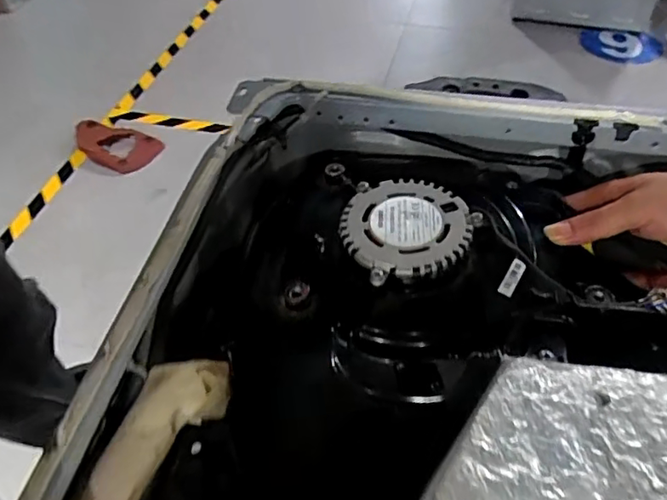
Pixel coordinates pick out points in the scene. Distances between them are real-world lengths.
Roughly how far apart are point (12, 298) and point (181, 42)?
70.97 inches

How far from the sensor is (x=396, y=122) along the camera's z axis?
1.395 feet

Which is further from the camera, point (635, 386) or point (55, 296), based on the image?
point (55, 296)

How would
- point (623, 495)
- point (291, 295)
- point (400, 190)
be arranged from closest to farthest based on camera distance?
point (623, 495)
point (291, 295)
point (400, 190)

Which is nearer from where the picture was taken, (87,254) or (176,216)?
(176,216)

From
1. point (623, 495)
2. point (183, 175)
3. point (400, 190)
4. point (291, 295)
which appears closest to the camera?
point (623, 495)

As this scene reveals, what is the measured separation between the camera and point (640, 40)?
6.147 ft

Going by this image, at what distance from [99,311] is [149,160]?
0.444m

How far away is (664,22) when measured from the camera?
1.848m

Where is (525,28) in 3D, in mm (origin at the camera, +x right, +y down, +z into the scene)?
(784, -905, 2290)

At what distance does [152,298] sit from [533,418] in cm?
20.1

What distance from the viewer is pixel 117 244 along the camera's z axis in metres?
1.573

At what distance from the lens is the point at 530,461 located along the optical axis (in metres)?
0.243

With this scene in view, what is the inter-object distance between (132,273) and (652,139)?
58.13 inches

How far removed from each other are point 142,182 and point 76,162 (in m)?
0.170

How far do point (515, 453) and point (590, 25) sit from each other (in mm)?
2465

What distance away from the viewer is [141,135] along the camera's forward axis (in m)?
1.661

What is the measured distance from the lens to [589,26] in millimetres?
2274

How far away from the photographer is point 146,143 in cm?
164.9

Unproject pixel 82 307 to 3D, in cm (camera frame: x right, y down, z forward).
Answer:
(-67.0, 15.3, 154.0)

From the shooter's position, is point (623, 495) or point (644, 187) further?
point (644, 187)

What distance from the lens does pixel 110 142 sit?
62.36 inches

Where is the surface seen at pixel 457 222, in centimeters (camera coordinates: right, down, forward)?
(7.7, -1.7, 35.0)
